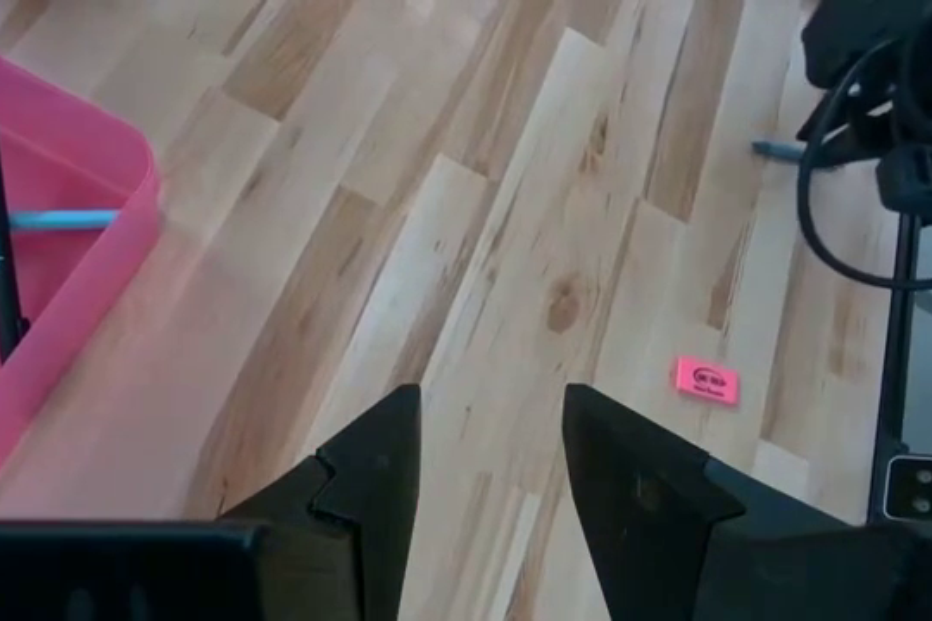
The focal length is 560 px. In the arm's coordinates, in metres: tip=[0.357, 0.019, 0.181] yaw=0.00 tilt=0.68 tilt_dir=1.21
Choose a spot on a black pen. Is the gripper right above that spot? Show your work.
Black pen: at (11, 325)
Where the gripper would land: (368, 454)
Offset right in the picture ≈ -0.165 m
Offset up in the picture ≈ 0.053 m
Picture right, in the arm's axes = (cos(yaw), sin(yaw)) = (cos(0.00), sin(0.00)) = (1.000, 0.000)
Picture up, in the arm's axes = (-sin(yaw), cos(yaw)) = (0.000, 1.000)
Move = offset right · picture right + offset up · picture up = -0.165 · (1.000, 0.000) + 0.053 · (0.000, 1.000) = (-0.165, 0.053) m
Target = tip + move = (0.357, 0.019) + (-0.165, 0.053) = (0.192, 0.072) m
Distance to move = √((-0.165)² + 0.053²) = 0.173 m
Lined up (within 0.02 m)? 0.173 ≥ 0.02, so no
